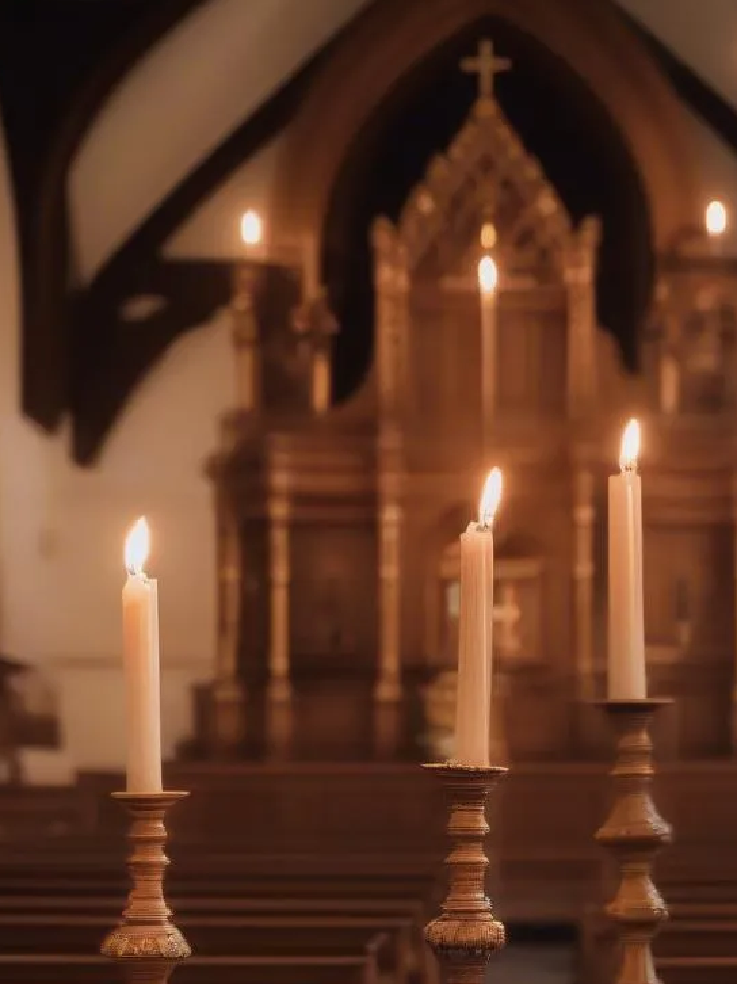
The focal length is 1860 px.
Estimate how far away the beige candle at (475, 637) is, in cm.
162.4
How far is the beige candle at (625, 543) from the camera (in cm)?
176.1
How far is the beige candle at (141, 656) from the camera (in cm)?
164.4
